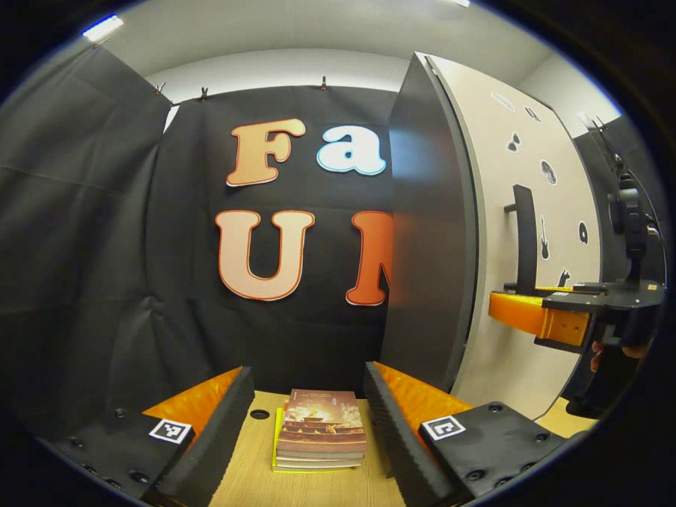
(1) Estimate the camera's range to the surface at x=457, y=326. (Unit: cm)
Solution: Its depth is about 25.9cm.
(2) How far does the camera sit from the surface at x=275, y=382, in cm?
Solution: Approximately 70.0cm.
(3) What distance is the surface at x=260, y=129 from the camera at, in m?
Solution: The camera is 0.761m from the surface at x=260, y=129.
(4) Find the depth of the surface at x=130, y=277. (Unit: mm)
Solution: It's roughly 571mm from the lens.
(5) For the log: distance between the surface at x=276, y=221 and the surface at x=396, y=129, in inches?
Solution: It comes to 18.8in.
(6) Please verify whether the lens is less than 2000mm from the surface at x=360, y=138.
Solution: yes
